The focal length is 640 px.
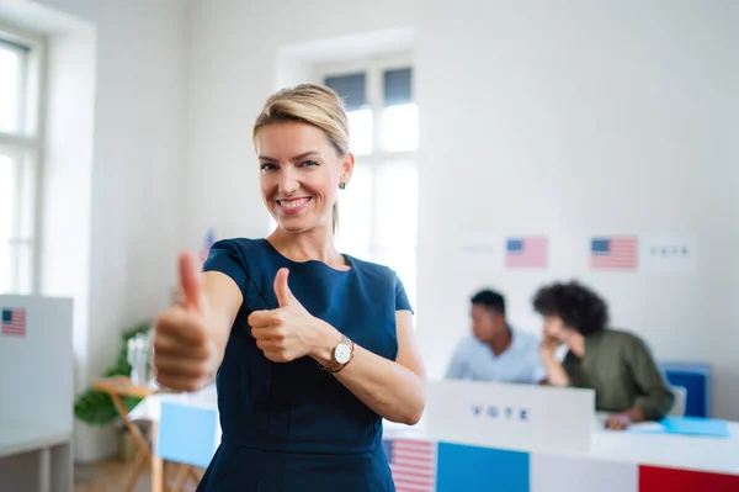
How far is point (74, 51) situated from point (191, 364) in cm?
550

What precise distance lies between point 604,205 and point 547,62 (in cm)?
120

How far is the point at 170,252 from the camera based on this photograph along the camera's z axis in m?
6.33

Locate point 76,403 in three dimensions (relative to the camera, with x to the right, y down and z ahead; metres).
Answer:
(-2.32, 1.25, 5.11)

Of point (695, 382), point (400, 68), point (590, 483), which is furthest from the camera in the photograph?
point (400, 68)

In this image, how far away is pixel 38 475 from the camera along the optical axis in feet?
8.36

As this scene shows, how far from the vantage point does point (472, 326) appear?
5.00m

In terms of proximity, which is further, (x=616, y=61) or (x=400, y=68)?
(x=400, y=68)

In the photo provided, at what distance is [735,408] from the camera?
14.1 ft

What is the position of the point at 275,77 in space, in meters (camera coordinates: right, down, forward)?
(-0.89, -1.60, 6.10)

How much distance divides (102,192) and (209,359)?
517 centimetres

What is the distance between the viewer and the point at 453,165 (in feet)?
17.3

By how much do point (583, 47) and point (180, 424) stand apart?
12.7 ft

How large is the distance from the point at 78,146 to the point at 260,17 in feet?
7.01

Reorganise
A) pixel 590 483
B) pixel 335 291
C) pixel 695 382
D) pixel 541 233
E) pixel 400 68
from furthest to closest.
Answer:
1. pixel 400 68
2. pixel 541 233
3. pixel 695 382
4. pixel 590 483
5. pixel 335 291

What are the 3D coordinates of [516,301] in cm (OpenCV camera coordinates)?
(114, 43, 497)

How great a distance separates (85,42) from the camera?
17.7ft

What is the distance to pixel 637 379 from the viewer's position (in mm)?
3512

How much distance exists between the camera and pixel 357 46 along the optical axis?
595 centimetres

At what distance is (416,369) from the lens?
40.4 inches

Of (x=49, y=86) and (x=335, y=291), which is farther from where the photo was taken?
(x=49, y=86)

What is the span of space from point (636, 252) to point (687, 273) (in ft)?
1.18
